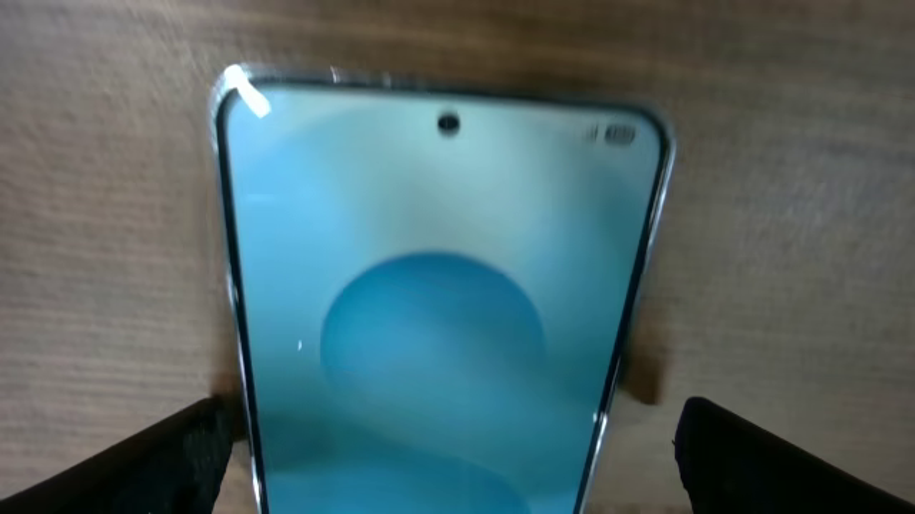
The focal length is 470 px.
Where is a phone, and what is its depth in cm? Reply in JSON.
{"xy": [439, 209], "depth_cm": 7.5}
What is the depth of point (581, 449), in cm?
9.7
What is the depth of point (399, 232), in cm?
7.6
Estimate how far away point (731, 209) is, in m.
0.086
